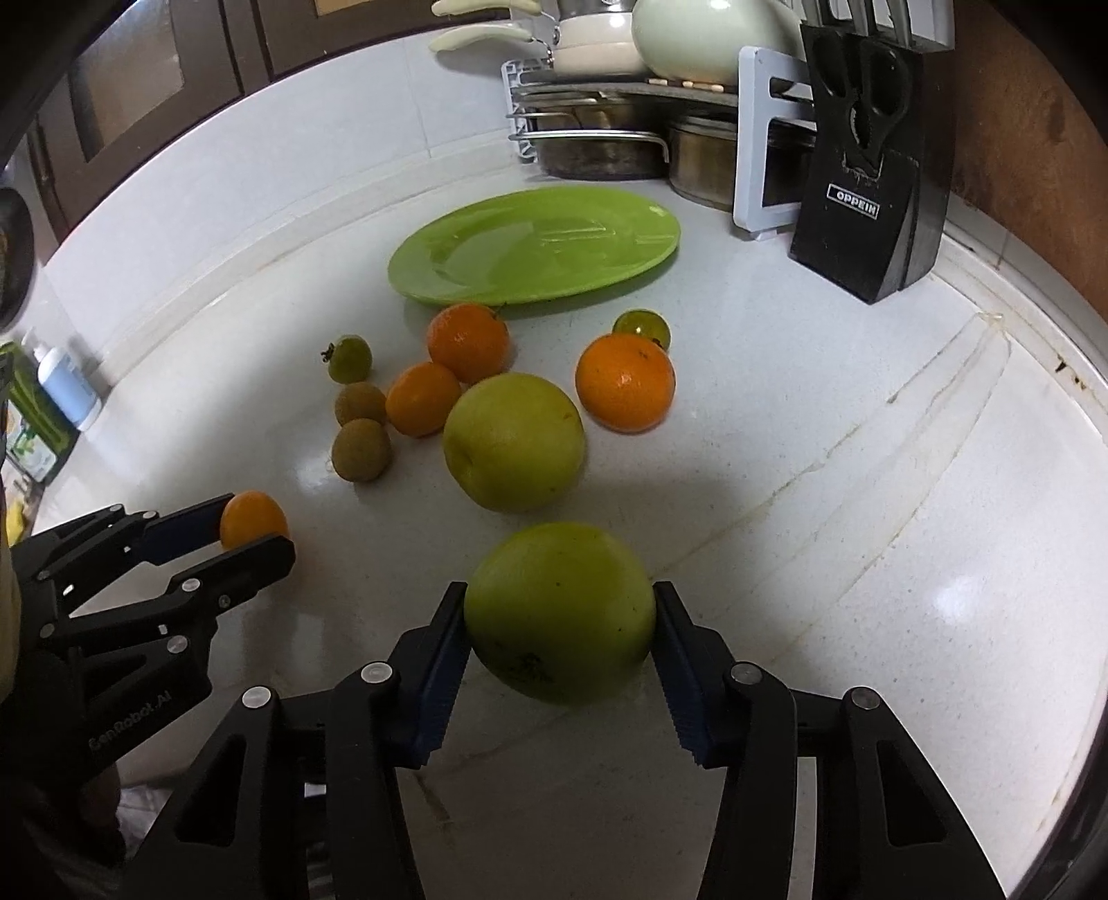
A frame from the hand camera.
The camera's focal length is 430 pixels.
### Seen from the wrist camera, is moving the orange at (624, 379) toward the black knife block at (867, 229) a move to the right or to the left?
Right

### If the gripper fingers can only open to 7 cm, is the orange at (624, 379) too wide to fit between them?
No

### The green apple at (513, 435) is fixed in place; which horizontal direction should the black knife block at (867, 229) be shifted to reach it?
Left

### Left or right: which way does the plate at (571, 239) travel to reach the black knife block at (867, 229) in this shot?
Right

### What depth direction, closer to the camera or farther from it, takes the black knife block at (867, 229) to the plate at (571, 239)?
Farther

### i need to know: does the orange at (624, 379) go farther from the camera or closer to the camera when it's moved to the plate at (571, 239)?
Farther

### Would carrying the plate at (571, 239) to the green apple move it farther from the camera or closer to the camera?
Closer

